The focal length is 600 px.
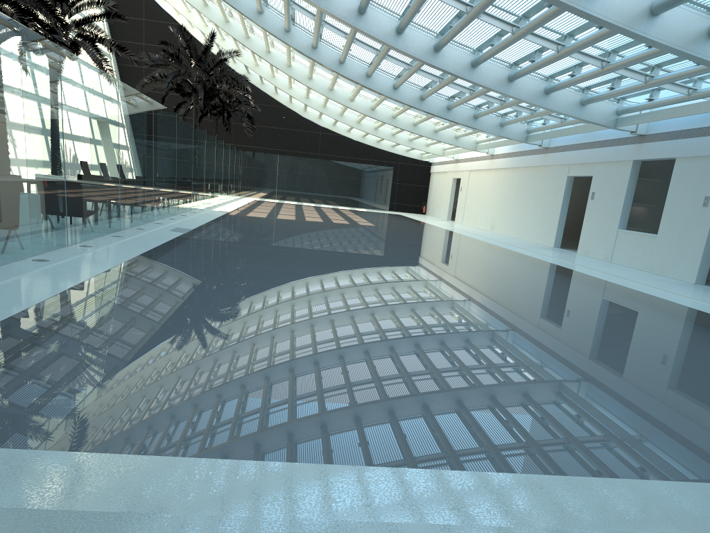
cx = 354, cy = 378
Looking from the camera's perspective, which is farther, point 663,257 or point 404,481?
point 663,257

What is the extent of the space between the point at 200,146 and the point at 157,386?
61.9ft

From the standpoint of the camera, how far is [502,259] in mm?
14571

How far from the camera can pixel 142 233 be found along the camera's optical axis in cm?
1169

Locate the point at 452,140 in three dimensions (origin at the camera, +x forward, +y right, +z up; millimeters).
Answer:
(26249, 4230, 10349)

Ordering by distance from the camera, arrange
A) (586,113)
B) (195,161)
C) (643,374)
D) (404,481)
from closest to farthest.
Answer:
(404,481), (643,374), (586,113), (195,161)

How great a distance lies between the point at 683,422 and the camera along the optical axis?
4092mm

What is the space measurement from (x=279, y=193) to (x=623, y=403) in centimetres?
3527

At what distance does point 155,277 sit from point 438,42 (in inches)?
388

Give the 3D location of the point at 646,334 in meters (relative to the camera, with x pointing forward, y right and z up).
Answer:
(7.04, 3.39, 0.51)

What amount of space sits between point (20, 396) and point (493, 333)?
14.5 feet

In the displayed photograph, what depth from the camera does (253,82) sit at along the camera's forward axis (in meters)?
35.7

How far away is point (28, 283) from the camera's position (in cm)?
621

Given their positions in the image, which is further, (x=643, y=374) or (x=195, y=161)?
(x=195, y=161)

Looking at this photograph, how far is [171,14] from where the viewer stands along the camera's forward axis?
3428 cm

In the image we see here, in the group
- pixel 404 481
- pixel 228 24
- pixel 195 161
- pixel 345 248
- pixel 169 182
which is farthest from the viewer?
pixel 228 24

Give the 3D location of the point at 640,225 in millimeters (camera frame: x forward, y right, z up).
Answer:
(17713, 8360, 4485)

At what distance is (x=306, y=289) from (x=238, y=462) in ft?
16.5

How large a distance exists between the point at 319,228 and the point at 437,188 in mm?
20771

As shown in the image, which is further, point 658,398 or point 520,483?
point 658,398

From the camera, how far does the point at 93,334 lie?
15.5 feet

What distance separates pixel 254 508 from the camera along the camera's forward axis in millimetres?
2435

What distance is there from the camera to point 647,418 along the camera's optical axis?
4.11m
